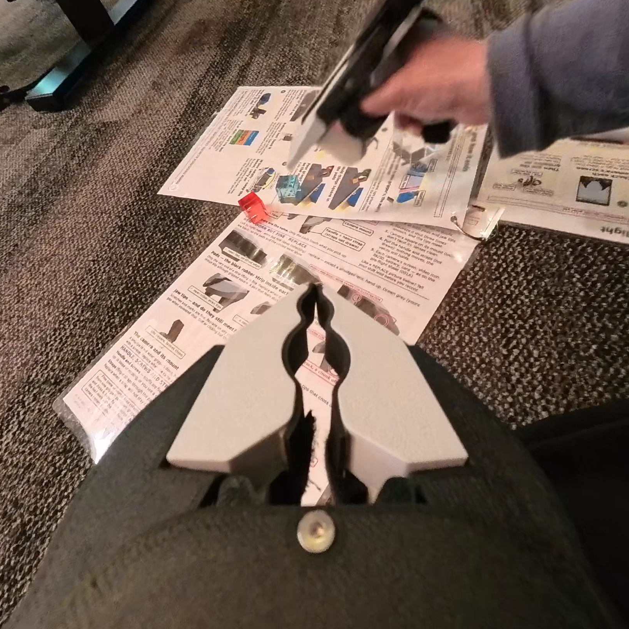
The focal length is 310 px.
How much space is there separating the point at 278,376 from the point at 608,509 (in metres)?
0.250

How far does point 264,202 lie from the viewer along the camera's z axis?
42.4 centimetres

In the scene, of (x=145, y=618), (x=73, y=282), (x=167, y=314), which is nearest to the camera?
(x=145, y=618)

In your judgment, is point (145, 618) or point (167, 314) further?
point (167, 314)

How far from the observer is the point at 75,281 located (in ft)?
1.398

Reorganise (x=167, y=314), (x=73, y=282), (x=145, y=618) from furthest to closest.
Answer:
(x=73, y=282) > (x=167, y=314) > (x=145, y=618)

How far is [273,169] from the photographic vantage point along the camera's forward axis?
454 mm

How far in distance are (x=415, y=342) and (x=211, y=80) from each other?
0.658 m

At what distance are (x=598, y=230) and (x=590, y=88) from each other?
0.539 feet

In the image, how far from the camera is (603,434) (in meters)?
0.215

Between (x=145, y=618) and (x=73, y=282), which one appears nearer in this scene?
(x=145, y=618)

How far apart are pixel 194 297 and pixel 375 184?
263 millimetres

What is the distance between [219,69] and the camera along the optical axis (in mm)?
637

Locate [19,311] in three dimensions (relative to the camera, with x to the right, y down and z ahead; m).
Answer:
(-0.389, -0.004, 0.420)

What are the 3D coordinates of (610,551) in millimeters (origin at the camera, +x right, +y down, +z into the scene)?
(180, 145, 184)

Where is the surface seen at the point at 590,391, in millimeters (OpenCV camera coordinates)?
(219, 61, 243)

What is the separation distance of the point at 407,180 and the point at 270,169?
0.195 m

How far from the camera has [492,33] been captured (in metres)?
0.506

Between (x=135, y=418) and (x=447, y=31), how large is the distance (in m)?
0.321

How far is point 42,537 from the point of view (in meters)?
0.276

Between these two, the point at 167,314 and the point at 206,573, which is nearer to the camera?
the point at 206,573

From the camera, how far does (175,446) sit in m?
0.067

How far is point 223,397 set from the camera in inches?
3.11
